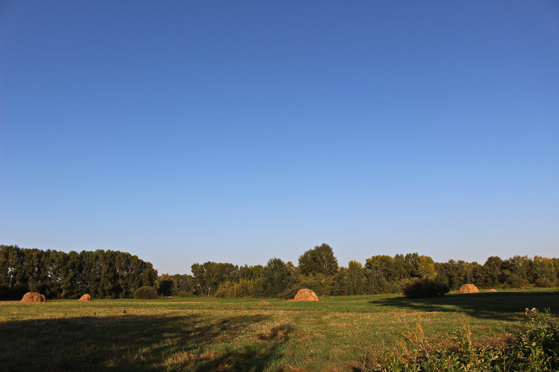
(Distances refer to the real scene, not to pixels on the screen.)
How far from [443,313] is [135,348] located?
60.1 feet

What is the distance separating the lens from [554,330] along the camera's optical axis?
691 centimetres

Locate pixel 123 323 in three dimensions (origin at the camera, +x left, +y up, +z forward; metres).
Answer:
(8.27, -7.31, 16.75)

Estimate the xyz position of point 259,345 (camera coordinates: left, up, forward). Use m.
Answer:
(0.73, -5.75, 11.36)

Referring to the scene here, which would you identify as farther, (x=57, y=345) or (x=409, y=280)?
(x=409, y=280)

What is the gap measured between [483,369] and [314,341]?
7792 mm

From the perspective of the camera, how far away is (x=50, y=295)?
70.5 metres

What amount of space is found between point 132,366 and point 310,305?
3303cm

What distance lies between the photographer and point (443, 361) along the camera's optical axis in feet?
19.5

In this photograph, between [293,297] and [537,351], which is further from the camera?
[293,297]

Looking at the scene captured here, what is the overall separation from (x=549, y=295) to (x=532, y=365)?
3928 cm

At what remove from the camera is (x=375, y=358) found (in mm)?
9078

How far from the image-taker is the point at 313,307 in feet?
114

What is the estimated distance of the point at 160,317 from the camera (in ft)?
69.4

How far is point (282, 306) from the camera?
36.3m

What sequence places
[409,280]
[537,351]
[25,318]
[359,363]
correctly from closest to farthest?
1. [537,351]
2. [359,363]
3. [25,318]
4. [409,280]

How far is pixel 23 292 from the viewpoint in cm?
6512

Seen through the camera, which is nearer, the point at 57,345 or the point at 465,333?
the point at 465,333

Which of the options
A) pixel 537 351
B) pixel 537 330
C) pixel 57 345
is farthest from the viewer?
pixel 57 345

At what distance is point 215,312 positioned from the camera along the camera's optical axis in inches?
1120

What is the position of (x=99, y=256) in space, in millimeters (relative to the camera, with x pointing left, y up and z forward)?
(44344, -17542, 78125)

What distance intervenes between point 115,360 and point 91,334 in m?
5.29

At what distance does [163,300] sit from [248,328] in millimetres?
51962
